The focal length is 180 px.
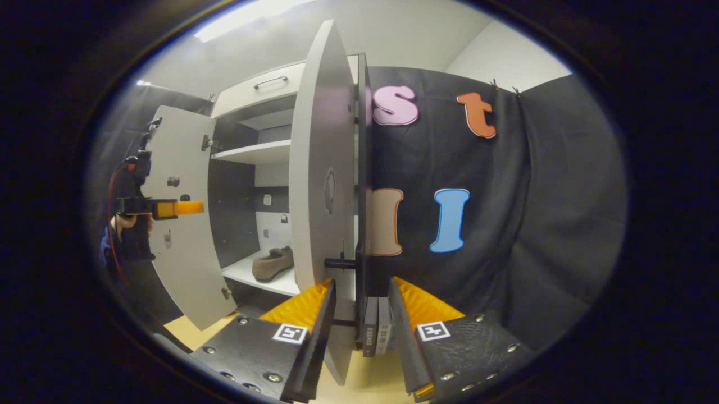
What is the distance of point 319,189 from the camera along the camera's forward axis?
0.482 ft

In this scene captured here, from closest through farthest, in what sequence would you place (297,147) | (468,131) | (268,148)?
1. (297,147)
2. (268,148)
3. (468,131)

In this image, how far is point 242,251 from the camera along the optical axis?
61.4 centimetres

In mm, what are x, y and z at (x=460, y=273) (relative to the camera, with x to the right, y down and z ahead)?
(452, 345, 679)

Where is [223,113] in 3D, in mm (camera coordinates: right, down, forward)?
(-427, -330, 370)

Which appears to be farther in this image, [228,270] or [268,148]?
[228,270]

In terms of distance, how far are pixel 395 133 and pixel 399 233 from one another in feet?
1.358

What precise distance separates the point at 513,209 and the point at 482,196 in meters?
0.212

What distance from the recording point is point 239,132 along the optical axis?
52.7cm

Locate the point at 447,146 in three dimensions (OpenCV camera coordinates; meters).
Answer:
(0.321, -0.253, 0.586)

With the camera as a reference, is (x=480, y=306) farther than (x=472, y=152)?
Yes

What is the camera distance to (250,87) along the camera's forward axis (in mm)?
356

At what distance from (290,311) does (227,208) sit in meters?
0.627

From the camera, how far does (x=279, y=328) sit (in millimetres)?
62

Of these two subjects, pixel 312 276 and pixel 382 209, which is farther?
pixel 382 209

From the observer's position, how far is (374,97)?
0.576 m

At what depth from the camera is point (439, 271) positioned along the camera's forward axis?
2.237 ft

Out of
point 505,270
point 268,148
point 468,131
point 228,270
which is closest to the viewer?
point 268,148

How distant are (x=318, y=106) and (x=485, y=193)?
71.8 cm

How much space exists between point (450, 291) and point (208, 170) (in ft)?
3.680

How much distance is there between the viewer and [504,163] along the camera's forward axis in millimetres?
578

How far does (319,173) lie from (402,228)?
21.60 inches

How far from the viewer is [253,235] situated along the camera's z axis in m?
0.693
